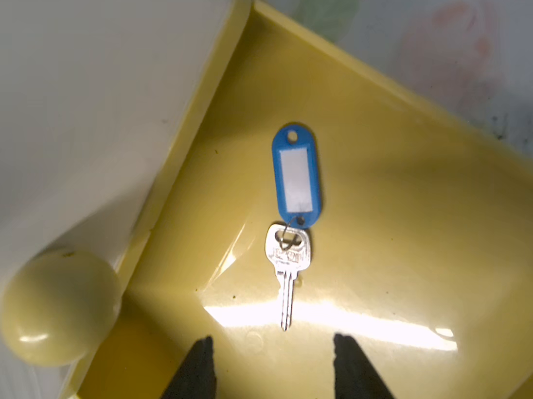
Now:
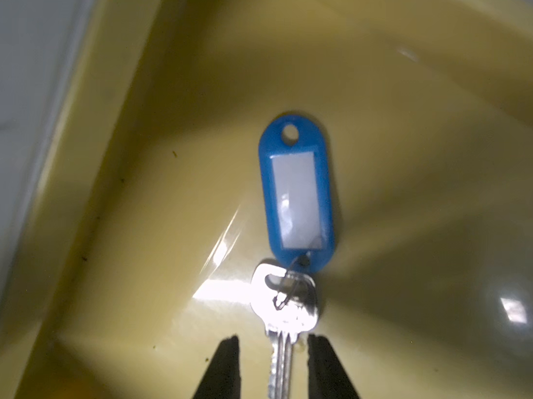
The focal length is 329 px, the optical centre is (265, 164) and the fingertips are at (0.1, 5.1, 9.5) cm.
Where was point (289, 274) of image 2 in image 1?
[290, 230]
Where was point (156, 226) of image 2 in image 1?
[202, 201]
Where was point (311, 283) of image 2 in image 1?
[305, 236]
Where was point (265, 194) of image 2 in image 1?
[276, 177]
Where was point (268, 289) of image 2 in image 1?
[276, 241]
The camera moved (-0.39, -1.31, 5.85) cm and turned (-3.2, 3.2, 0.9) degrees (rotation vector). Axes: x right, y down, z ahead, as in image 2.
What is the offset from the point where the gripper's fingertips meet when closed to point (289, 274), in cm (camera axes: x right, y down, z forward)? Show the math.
Match in image 1: (290, 230)
Lens distortion: small
Corrected for the turn = (290, 230) rotated by (3.2, -3.2, -0.9) degrees = (272, 211)
Parallax in y = 211 - 274 = -63 px
Pixels from centre = 211 - 164 = 47 px
Depth = (focal length * move down - pixels from centre * move ahead) / parallax = (329 * (-1.31) - 47 * 5.85) / (-63) = (-430.99 - 274.95) / (-63) = -705.94 / (-63) = 11.2 cm
Right of the camera ~ 0.8 cm
Down from the camera ~ 3.5 cm
Offset = (right, down, depth) - fingertips = (0.8, 3.5, 11.2) - (0.1, 5.1, 9.5) = (0.7, -1.6, 1.7) cm
Would closing now pinch that exact spot? no
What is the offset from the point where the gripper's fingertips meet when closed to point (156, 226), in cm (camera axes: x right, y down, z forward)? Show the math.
Match in image 1: (202, 201)
Lens distortion: small
Corrected for the turn = (202, 201) rotated by (3.2, -3.2, -0.9) degrees = (184, 184)
Parallax in y = 184 - 226 = -42 px
Pixels from centre = 184 - 164 = 20 px
Depth = (focal length * move down - pixels from centre * move ahead) / parallax = (329 * (-1.31) - 20 * 5.85) / (-42) = (-430.99 - 117) / (-42) = -547.99 / (-42) = 13.0 cm
Right of the camera ~ -4.3 cm
Down from the camera ~ 2.3 cm
Offset = (right, down, depth) - fingertips = (-4.3, 2.3, 13.0) - (0.1, 5.1, 9.5) = (-4.4, -2.8, 3.5) cm
Would closing now pinch that exact spot? no
